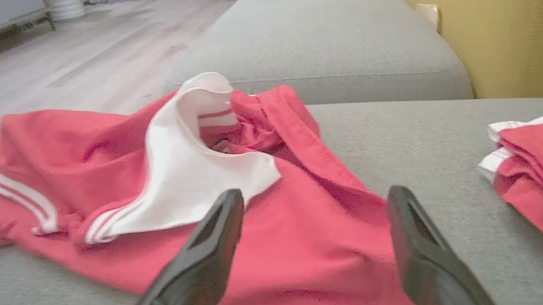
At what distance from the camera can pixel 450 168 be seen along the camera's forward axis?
10.42 inches

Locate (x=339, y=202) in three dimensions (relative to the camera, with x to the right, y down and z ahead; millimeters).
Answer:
(39, 29, 203)

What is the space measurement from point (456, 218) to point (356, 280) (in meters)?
0.10

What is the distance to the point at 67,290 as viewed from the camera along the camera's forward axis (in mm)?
215

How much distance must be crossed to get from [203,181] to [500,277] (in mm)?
184

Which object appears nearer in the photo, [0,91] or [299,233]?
[299,233]

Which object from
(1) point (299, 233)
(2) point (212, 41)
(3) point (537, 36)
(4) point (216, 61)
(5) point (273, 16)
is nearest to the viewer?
(1) point (299, 233)

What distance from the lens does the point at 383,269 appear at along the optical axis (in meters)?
0.15

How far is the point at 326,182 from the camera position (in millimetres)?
208

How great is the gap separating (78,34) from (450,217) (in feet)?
9.69

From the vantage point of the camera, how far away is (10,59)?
229.0cm

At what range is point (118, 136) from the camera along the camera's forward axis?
10.98 inches

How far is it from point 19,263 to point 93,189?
63 mm

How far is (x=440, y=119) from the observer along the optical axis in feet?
1.13

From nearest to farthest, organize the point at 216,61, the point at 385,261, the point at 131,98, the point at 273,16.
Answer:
the point at 385,261
the point at 216,61
the point at 273,16
the point at 131,98

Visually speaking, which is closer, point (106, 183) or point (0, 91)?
point (106, 183)

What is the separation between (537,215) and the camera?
0.18m

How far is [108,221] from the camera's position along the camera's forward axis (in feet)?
0.72

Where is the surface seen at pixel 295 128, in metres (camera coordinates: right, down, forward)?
(0.017, -0.016, 0.245)

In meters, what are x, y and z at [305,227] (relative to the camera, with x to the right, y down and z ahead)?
(0.018, 0.040, 0.190)

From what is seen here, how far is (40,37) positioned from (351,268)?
316.6cm

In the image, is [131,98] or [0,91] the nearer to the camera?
[131,98]

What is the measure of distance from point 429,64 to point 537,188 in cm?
44.6
